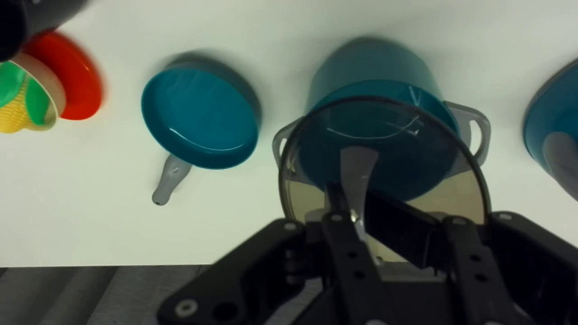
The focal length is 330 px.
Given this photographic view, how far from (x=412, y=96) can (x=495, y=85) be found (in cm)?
12.2

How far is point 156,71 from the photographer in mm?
312

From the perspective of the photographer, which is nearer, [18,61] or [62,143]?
[18,61]

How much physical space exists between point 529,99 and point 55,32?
1.381ft

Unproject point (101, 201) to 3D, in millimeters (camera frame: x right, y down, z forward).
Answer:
(-256, 51, 449)

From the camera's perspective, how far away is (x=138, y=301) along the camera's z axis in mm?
776

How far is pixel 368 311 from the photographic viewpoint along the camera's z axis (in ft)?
0.242

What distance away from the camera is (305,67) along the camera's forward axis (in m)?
0.289

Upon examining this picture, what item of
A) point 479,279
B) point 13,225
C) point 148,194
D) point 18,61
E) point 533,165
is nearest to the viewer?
point 479,279

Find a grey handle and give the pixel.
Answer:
(356, 169)

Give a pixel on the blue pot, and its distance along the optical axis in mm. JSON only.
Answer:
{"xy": [372, 63], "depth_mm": 223}

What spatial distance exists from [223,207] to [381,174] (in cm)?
27.6

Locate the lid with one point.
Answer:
[398,122]

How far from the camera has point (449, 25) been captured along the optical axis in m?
0.250

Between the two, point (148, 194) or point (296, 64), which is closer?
point (296, 64)

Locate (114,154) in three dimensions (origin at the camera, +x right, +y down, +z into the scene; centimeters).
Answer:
(-20.7, -1.1, 39.0)

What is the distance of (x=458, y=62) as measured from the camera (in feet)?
0.880

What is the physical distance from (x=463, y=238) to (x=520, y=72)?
0.227 m

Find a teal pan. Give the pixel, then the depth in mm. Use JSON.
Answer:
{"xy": [200, 117], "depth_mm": 335}

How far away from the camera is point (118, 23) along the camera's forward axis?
28.7cm

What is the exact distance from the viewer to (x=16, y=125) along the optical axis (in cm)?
31.5
